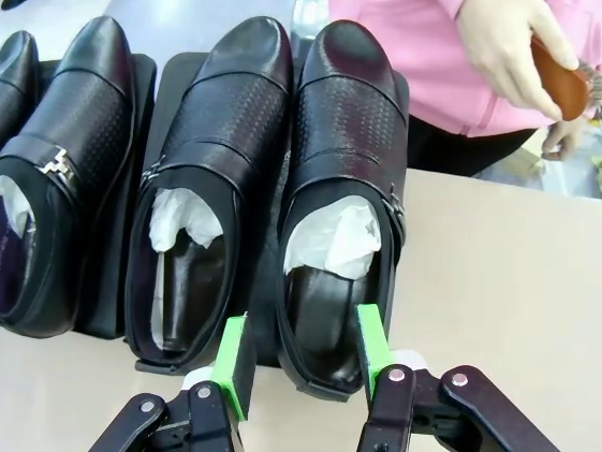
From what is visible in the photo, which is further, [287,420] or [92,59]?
[287,420]

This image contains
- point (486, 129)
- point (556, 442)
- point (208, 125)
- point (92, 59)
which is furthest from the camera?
point (486, 129)

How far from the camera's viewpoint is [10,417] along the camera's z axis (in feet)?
1.021

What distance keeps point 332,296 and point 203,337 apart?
0.075 metres

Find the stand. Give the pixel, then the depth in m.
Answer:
[264,329], 0.289 m

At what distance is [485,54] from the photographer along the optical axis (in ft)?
0.944

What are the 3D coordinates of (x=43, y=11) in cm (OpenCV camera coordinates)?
(-156.7, -130.4, 174.0)

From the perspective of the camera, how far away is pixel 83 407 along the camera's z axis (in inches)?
12.74

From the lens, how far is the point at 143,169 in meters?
0.302

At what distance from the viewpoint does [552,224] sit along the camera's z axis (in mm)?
396

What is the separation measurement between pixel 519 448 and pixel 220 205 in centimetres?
17.7

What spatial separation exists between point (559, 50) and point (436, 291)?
0.256 metres

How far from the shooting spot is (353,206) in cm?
20.0

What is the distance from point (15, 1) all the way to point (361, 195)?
292.3cm

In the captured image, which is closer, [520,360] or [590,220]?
[520,360]

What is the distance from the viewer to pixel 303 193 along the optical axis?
0.676 ft

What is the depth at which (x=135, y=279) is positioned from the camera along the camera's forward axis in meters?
0.232

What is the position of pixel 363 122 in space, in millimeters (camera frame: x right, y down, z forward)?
(38, -63, 230)
